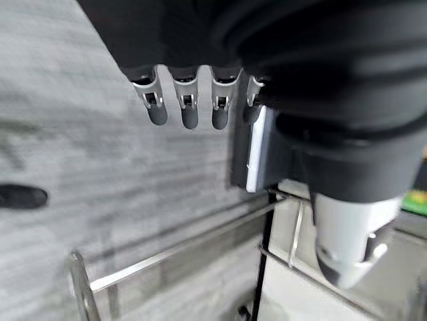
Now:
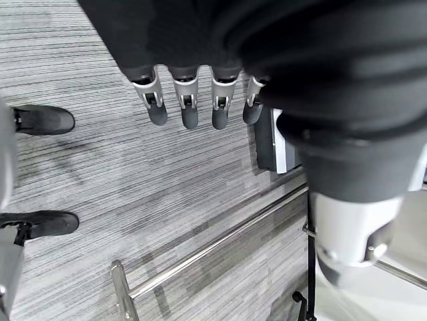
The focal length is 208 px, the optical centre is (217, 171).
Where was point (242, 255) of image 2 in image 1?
[201, 264]
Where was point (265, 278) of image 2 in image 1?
[218, 290]
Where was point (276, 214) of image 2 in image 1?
[238, 229]
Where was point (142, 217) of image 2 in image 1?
[113, 210]
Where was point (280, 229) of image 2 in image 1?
[239, 244]
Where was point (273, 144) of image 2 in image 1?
[247, 165]
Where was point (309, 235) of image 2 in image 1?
[263, 253]
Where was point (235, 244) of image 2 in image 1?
[196, 252]
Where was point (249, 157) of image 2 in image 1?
[223, 173]
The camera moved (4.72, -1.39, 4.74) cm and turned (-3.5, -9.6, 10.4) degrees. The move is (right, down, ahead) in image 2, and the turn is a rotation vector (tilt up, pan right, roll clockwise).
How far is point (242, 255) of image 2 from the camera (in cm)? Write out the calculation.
Same point in image 1: (201, 264)
Lens distortion: small
Without the rotation = (201, 264) rotated by (3.5, 9.6, -10.4) degrees = (251, 248)
Shift in x = 251 - 242 = 9 px, too small to triangulate
Depth by eye ≈ 94.4 cm
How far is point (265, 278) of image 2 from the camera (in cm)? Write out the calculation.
Same point in image 1: (218, 290)
Lens distortion: small
Without the rotation = (218, 290) rotated by (3.5, 9.6, -10.4) degrees = (273, 271)
Shift in x = 273 - 265 = 8 px, too small to triangulate
Depth by eye ≈ 108.8 cm
